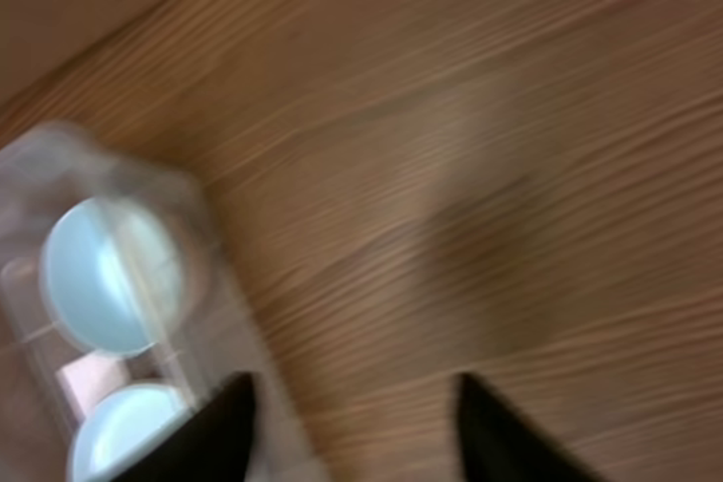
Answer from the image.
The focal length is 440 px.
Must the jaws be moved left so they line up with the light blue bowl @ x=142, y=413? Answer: yes
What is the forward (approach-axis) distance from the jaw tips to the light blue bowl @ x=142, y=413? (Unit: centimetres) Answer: 21.7
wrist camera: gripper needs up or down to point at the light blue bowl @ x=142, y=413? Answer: down
